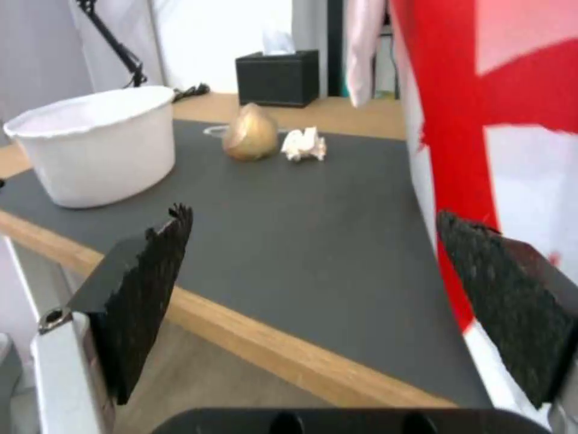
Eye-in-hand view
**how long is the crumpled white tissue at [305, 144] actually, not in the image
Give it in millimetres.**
It measures roughly 71 mm.

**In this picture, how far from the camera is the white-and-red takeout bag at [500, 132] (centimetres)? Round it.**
About 14 cm.

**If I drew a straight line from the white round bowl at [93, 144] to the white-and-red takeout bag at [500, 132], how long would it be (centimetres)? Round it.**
Looks like 43 cm.

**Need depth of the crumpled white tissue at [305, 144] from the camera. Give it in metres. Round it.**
0.47 m.

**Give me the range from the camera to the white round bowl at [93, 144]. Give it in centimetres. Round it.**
It's about 38 cm away.

